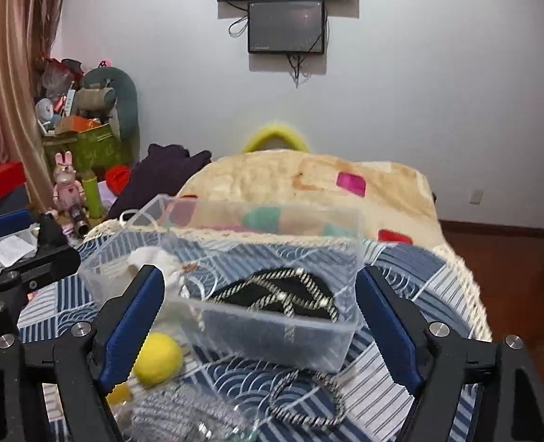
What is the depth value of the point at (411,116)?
136.2 centimetres
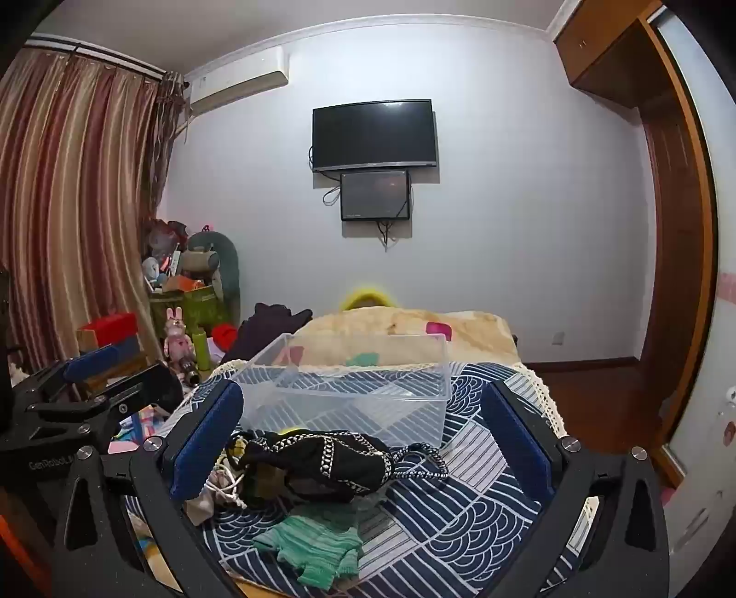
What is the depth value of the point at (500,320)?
90.7 centimetres
